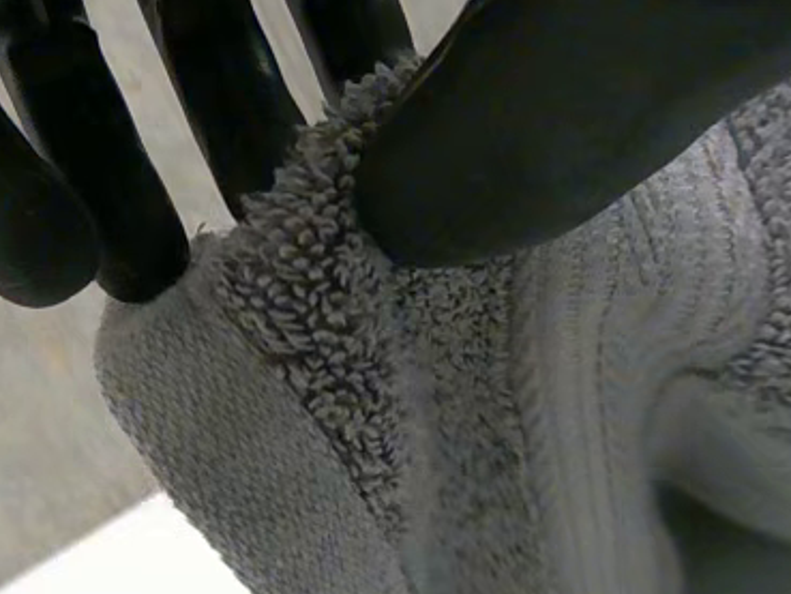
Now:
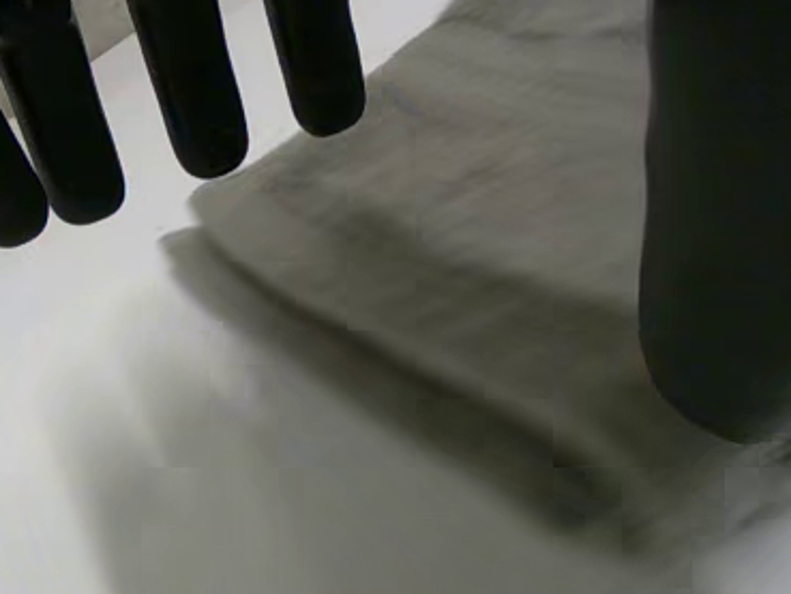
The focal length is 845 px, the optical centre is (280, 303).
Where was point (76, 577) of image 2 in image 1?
out of view
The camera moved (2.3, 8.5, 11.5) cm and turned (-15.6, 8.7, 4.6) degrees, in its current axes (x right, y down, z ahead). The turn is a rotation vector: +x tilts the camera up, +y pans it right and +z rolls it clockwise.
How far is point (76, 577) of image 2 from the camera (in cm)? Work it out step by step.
In image 1: out of view, so can't triangulate
Estimated depth ≈ 20.1 cm
